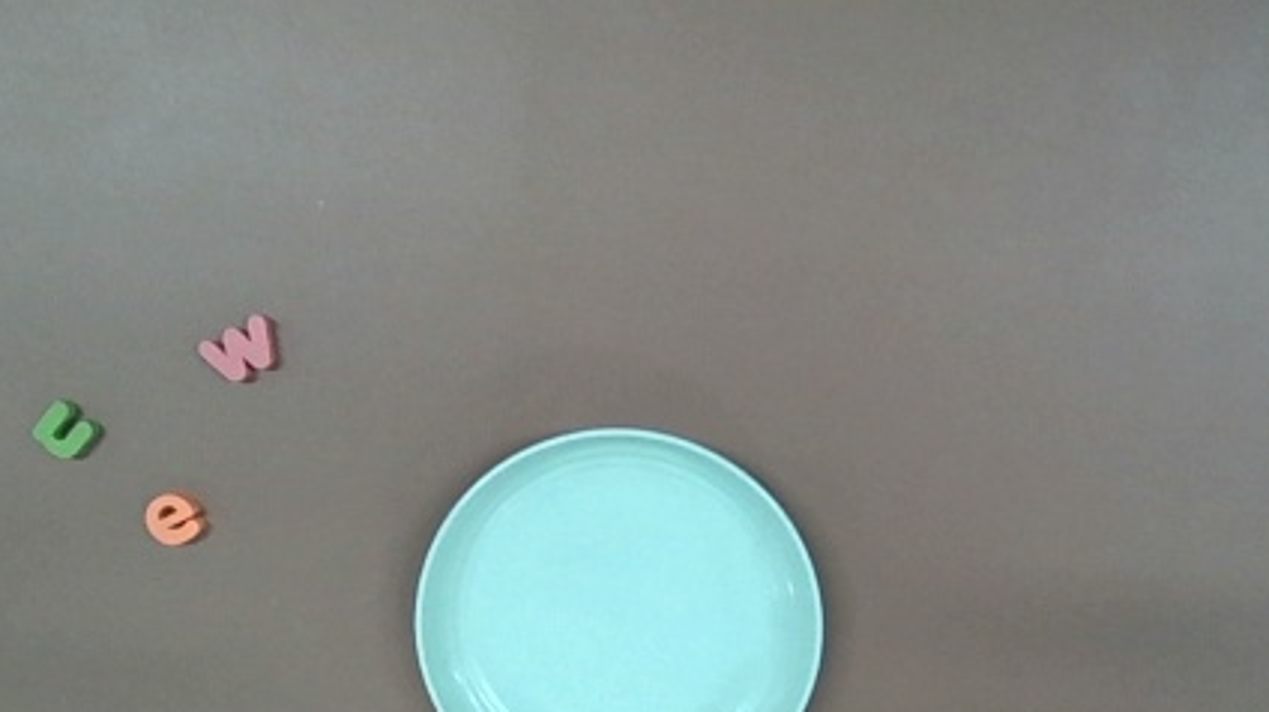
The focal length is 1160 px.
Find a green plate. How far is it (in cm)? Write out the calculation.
Location: (618, 623)
Endpoints: (414, 625), (824, 625)
Size in the image = 824 - 414 = 410 px
Actual size ≈ 19.9 cm
Distance from the camera = focal length × actual size / size in the image = 1160 × 19.9 / 410 = 56.3 cm
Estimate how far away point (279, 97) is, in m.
0.540
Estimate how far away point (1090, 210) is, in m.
0.548
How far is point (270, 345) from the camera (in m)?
0.560
